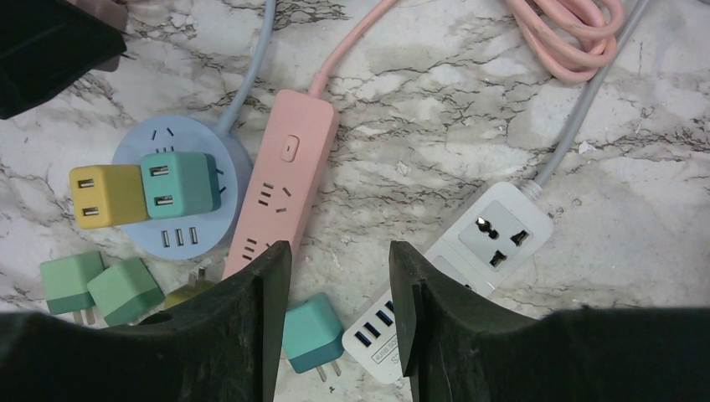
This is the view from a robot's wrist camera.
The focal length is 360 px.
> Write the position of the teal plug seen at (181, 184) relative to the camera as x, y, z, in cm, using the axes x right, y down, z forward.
(-10.6, -1.1, 21.7)
